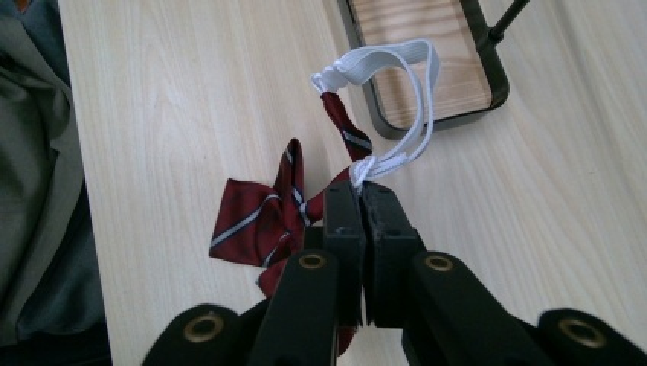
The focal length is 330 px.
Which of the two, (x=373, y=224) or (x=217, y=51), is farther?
(x=217, y=51)

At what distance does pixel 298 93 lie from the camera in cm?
26.8

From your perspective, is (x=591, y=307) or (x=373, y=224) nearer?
(x=373, y=224)

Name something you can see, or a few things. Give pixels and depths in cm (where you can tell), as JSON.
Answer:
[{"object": "tie", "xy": [255, 218]}, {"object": "elastic", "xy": [397, 84], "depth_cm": 26.1}]

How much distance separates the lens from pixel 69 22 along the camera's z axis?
0.28m

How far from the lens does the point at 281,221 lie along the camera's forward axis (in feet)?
0.81

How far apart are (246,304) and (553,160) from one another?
10.26 inches

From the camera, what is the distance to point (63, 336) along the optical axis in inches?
13.77

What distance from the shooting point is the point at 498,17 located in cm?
27.9

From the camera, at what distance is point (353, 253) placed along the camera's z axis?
7.6cm

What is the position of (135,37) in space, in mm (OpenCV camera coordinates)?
(-157, -122, 276)

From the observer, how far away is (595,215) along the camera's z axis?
0.25 m

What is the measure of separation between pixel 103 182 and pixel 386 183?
8.69 inches

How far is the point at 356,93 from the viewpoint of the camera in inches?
10.55

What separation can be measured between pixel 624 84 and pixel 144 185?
15.53 inches

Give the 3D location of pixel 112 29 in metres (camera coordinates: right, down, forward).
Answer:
(-0.178, -0.129, 0.277)

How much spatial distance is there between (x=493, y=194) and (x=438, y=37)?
0.434 ft

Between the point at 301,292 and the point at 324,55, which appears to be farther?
the point at 324,55
